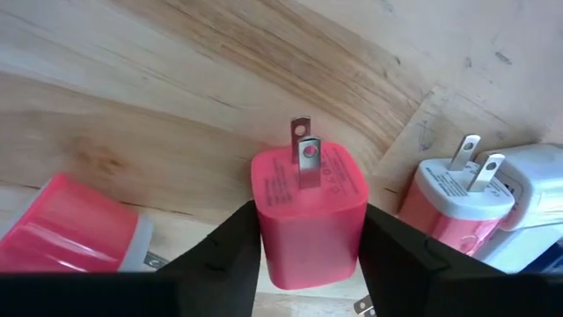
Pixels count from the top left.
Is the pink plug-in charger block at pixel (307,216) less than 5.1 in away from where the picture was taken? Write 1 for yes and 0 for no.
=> 1
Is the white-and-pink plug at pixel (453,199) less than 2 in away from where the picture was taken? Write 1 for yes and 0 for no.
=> 0
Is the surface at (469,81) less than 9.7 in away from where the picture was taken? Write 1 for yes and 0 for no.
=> 1
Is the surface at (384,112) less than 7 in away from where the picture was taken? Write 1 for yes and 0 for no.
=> 1
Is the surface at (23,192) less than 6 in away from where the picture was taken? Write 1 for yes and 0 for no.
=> 1
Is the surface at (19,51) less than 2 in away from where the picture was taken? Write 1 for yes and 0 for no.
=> 0
